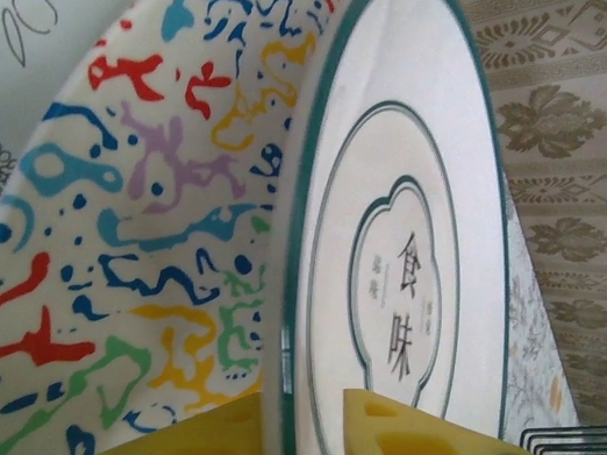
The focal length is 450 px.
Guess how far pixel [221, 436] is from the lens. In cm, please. 7.0 cm
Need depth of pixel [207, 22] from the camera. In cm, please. 10.1 cm
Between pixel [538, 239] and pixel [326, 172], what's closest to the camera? pixel [326, 172]
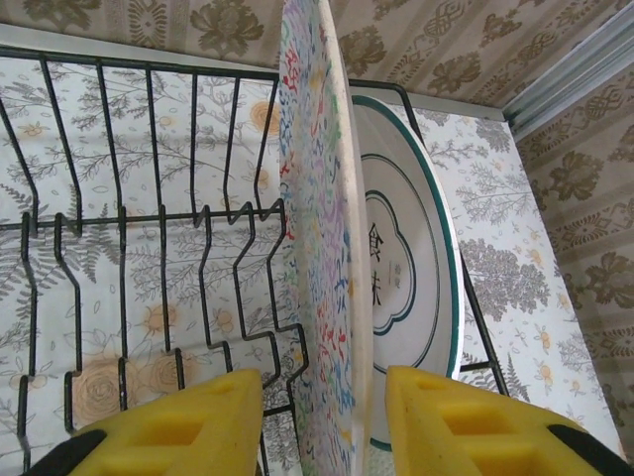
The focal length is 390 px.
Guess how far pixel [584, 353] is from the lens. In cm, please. 42.7 cm
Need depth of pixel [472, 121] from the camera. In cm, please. 49.8 cm
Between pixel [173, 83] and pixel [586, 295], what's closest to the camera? pixel [173, 83]
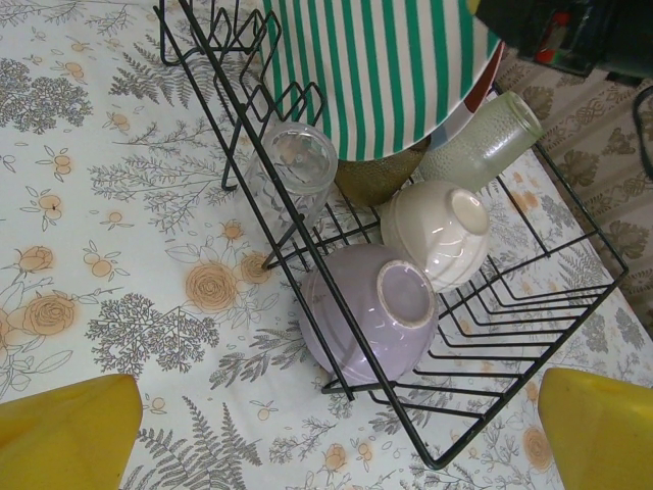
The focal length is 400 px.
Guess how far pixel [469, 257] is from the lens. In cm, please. 35.6 cm
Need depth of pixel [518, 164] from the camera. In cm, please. 63.7 cm
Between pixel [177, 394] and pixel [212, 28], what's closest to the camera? pixel [177, 394]
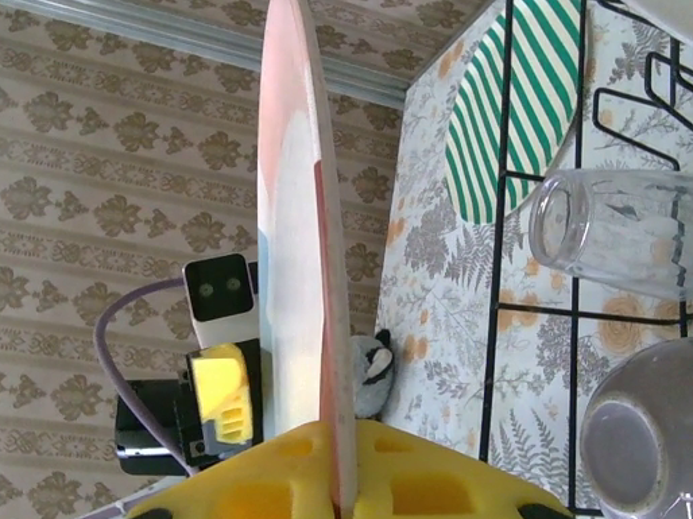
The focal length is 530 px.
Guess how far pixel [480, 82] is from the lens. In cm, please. 62.8 cm
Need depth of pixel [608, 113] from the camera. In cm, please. 41.1 cm
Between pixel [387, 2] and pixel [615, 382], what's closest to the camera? pixel [615, 382]
